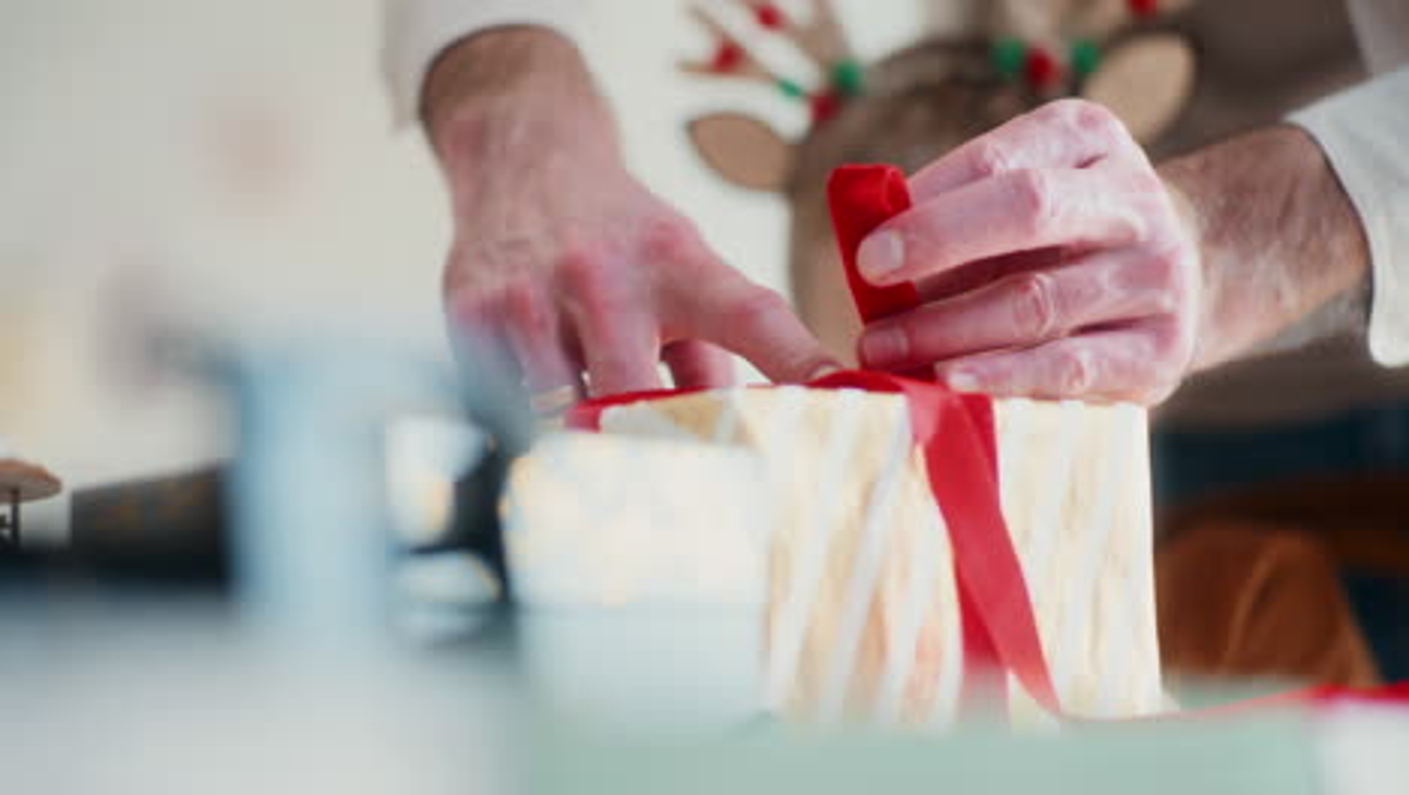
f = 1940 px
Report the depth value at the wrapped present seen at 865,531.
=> Roughly 66.8 centimeters from the viewpoint.
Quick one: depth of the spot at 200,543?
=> It's 64.8 centimeters away.
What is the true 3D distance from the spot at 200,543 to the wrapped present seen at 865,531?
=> Best guess: 22.5 centimeters.
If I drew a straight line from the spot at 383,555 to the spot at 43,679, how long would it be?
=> Looks like 11.4 centimeters.
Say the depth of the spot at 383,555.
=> Approximately 64.5 centimeters.
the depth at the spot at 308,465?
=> Roughly 65.6 centimeters.
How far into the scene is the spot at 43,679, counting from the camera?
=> Roughly 62.2 centimeters.
